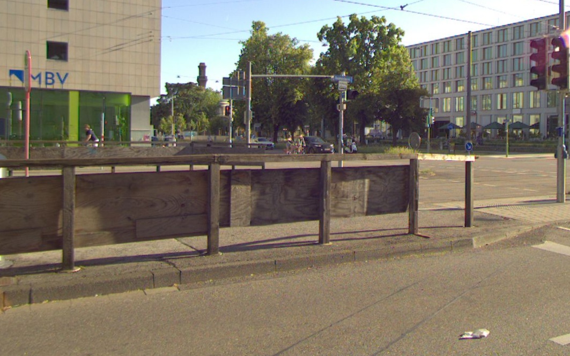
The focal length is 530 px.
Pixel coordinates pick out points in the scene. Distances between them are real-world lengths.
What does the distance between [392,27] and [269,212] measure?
64660 millimetres

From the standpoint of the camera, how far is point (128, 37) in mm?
38296

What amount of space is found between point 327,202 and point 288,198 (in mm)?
524

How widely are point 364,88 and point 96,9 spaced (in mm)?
33506

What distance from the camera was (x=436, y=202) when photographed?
10319 mm

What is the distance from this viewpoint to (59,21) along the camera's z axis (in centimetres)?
3620

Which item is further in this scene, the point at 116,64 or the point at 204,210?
the point at 116,64

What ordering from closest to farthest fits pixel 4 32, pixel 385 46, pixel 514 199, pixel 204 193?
pixel 204 193 → pixel 514 199 → pixel 4 32 → pixel 385 46

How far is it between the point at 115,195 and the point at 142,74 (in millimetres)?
35380

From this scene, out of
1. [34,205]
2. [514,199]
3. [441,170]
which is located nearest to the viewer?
[34,205]

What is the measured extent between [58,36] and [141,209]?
35033mm

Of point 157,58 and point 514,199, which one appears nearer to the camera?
point 514,199

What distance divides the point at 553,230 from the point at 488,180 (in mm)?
8517

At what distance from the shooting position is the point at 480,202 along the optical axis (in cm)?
1029

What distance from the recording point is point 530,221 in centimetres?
843

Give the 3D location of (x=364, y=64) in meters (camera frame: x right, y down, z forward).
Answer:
(10.17, -13.83, 65.71)

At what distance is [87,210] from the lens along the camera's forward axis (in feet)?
17.6

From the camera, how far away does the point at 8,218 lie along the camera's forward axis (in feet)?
16.5

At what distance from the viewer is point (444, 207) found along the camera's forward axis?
31.8 ft

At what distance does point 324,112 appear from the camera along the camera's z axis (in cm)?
7172

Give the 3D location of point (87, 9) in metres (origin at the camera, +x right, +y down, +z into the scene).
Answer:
(-13.67, -11.26, 36.94)

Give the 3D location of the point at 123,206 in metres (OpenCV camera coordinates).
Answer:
(-1.62, 0.27, 5.51)

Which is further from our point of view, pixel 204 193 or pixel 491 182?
pixel 491 182
